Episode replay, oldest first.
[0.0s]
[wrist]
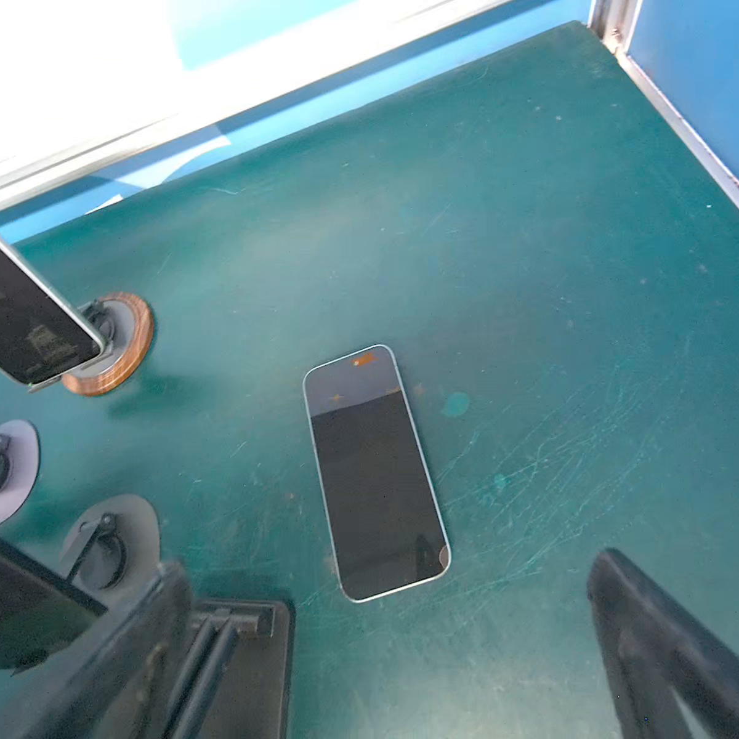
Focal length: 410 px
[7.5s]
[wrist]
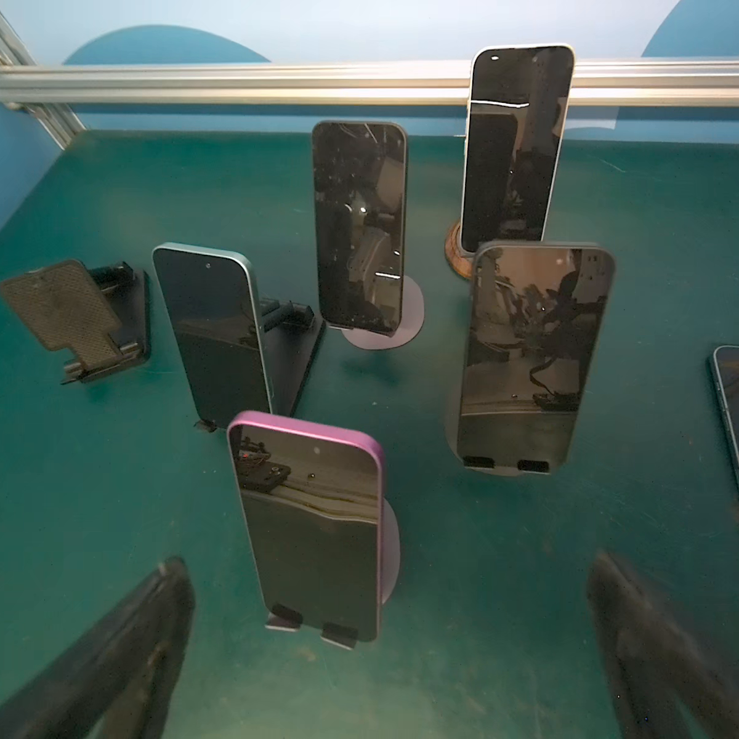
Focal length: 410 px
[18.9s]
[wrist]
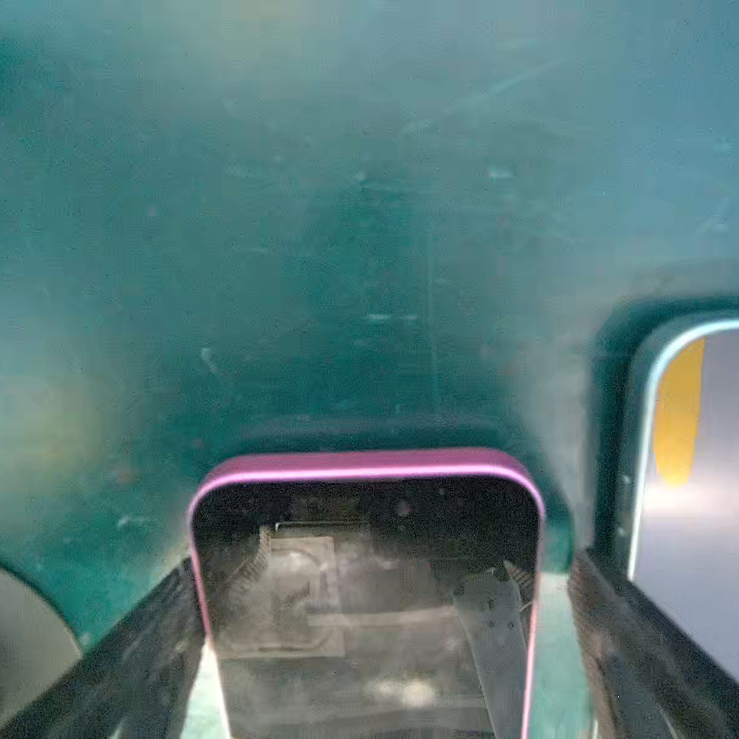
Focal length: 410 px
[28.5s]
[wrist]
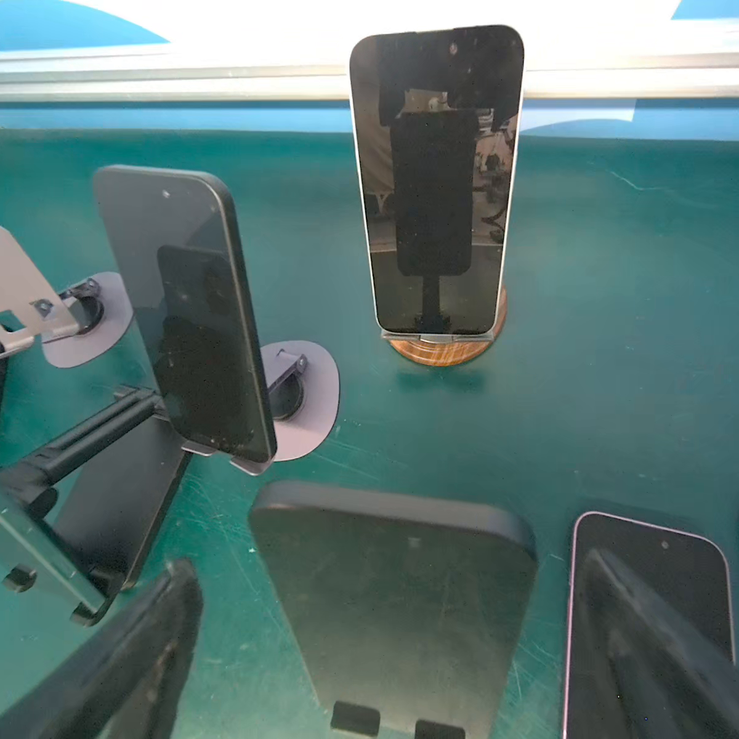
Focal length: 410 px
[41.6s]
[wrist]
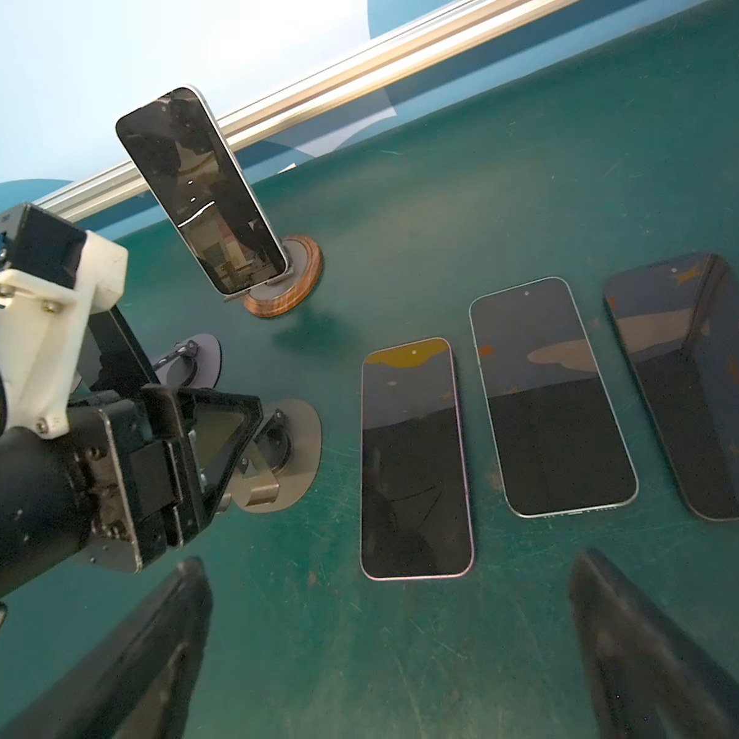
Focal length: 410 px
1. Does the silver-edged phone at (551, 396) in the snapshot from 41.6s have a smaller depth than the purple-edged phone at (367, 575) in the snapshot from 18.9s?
no
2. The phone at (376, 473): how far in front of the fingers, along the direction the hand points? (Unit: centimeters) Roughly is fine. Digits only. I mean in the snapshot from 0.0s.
15
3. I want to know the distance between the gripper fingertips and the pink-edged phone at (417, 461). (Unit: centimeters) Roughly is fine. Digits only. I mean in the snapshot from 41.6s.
18
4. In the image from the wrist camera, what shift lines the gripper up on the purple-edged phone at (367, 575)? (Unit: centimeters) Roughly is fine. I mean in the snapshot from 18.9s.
0 to the left and 1 up
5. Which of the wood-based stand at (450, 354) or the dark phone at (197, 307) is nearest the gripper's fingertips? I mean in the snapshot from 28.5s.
dark phone
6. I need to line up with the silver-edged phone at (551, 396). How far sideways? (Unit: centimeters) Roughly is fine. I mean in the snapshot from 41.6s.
11 to the right
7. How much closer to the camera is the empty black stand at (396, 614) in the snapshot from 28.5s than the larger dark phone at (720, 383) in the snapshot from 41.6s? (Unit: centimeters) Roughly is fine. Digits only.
11
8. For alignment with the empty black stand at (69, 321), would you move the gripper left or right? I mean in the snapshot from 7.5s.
left
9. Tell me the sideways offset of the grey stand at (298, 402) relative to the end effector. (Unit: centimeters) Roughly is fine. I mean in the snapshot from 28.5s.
5 to the left
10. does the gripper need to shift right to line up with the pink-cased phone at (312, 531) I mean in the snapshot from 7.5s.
no
